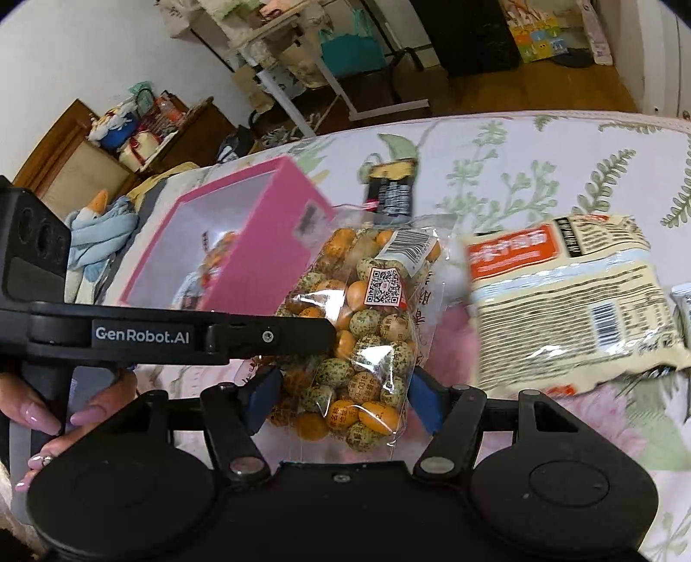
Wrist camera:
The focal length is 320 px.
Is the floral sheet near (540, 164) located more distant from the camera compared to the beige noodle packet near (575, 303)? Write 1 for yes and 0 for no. 1
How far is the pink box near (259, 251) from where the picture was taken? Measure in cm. The pink box near (259, 251) sits about 29.6 centimetres away.
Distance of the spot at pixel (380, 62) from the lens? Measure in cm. The depth is 124.5 centimetres.
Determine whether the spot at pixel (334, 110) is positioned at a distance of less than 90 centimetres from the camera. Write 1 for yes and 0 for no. 0
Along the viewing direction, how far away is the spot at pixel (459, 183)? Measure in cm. About 31.2 centimetres from the camera.
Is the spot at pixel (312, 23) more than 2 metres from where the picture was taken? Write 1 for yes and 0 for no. 0
